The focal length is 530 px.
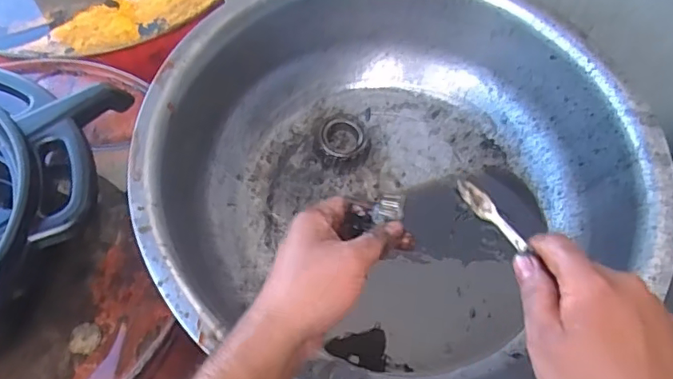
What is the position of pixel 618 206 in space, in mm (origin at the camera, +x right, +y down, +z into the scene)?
(292, 18, 549)

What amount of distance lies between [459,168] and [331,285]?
0.383 metres

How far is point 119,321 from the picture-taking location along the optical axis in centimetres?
58.2

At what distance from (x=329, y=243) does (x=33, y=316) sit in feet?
1.338

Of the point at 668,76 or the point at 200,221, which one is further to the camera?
the point at 668,76

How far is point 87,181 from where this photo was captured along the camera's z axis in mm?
559

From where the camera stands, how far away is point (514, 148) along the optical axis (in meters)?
0.686

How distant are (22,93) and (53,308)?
10.21 inches

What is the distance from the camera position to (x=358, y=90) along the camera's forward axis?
2.426 ft

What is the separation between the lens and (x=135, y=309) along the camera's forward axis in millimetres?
588

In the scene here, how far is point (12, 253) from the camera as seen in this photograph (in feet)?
1.617

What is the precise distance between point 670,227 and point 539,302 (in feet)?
0.777

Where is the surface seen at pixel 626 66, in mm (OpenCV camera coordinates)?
(425, -180, 777)

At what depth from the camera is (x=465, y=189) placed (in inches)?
14.28

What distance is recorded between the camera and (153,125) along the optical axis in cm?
52.6

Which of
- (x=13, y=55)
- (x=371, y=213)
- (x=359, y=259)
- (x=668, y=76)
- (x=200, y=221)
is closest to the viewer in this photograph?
(x=359, y=259)

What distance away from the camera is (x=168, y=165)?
529 mm

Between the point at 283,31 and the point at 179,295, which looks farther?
the point at 283,31

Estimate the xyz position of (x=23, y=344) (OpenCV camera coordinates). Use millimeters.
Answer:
(-335, 165, 566)

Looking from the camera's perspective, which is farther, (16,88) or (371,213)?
(16,88)

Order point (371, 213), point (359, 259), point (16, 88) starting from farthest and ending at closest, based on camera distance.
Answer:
point (16, 88) → point (371, 213) → point (359, 259)

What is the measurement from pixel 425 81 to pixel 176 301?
456mm

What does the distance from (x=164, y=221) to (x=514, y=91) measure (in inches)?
18.31
